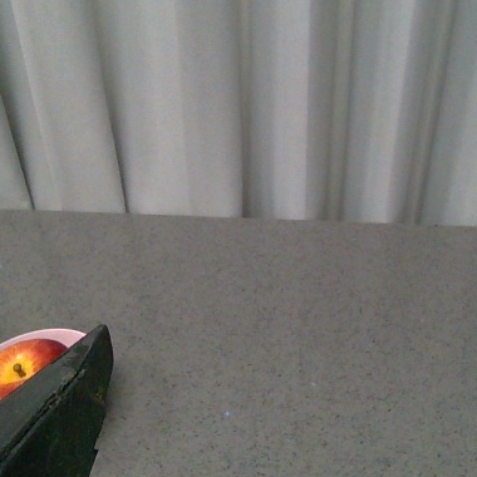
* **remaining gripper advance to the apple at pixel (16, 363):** 0.220m
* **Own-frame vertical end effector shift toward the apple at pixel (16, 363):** Down
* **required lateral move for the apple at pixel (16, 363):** Left
